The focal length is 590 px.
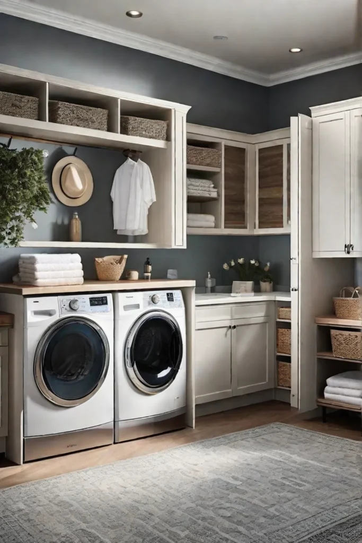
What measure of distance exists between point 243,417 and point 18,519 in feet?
7.28

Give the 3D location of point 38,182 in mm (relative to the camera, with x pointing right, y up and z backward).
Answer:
(-899, 560, -3713)

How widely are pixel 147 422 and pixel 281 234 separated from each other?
2.18 metres

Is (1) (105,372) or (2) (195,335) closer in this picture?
(1) (105,372)

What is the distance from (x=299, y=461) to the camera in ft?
11.6

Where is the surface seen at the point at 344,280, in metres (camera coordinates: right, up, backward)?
(1.38, -0.07, -4.96)

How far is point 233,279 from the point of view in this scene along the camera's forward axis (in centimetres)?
554

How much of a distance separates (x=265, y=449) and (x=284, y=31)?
313cm

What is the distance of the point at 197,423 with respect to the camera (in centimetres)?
441

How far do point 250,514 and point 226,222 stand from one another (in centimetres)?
287

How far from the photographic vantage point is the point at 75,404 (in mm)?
3674

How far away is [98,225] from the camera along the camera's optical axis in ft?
14.7

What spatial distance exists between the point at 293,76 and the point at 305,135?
1197 millimetres

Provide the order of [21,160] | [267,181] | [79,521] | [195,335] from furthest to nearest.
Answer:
[267,181] > [195,335] > [21,160] > [79,521]

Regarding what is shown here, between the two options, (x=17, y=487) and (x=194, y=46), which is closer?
(x=17, y=487)

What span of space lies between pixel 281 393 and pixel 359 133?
7.41ft

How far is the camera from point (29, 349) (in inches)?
137

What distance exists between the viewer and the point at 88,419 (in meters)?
3.75

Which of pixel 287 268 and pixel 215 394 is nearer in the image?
pixel 215 394

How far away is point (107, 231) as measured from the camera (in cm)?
453

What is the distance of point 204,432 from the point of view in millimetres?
4172

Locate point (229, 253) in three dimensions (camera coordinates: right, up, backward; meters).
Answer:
(0.46, 0.17, -5.52)

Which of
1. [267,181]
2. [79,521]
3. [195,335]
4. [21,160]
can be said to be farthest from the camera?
[267,181]
